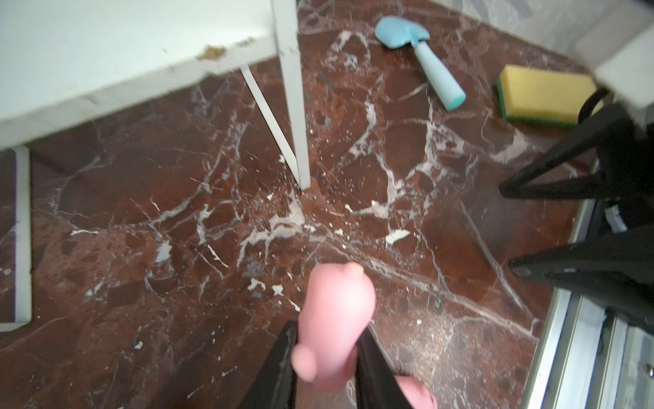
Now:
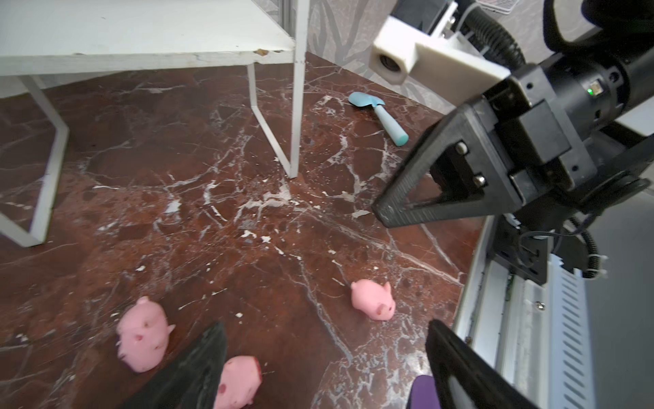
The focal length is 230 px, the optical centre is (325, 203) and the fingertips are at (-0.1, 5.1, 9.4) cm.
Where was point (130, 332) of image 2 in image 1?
out of view
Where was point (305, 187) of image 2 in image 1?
[322, 201]
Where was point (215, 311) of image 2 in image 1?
[227, 398]
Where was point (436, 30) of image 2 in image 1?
out of view
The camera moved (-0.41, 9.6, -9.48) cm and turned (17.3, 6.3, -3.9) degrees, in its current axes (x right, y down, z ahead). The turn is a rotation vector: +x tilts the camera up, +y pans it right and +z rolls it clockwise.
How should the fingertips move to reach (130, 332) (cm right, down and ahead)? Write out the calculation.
Match in image 1: out of view, so can't triangulate
Depth ≈ 17.4 cm
Right of the camera ≈ -14.9 cm
Down from the camera ≈ 9.2 cm
Offset = (right, down, depth) − fingertips = (-14.9, 9.2, 17.4) − (-0.1, 5.1, 9.4) = (-14.8, 4.1, 8.0) cm
If I closed now, would that point be between the fingertips? no
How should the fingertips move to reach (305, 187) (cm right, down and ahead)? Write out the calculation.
Match in image 1: (322, 201)
Lens distortion: small
With the camera's turn undone = (322, 201) rotated by (-17.3, -6.3, 3.9) degrees = (293, 272)
Parallax in y = 272 − 187 = 85 px
Pixels from centre = 272 − 203 = 69 px
Depth = (focal length × move down − pixels from centre × move ahead) / parallax = (230 × 9.6 − 69 × (-9.48)) / 85 = (2208 − (-654.12)) / 85 = 2862.12 / 85 = 33.7 cm
Right of the camera ≈ -3.0 cm
Down from the camera ≈ -2.2 cm
Offset = (right, down, depth) − fingertips = (-3.0, -2.2, 33.7) − (-0.1, 5.1, 9.4) = (-2.9, -7.3, 24.3) cm
If I closed now, would that point be between the fingertips? no
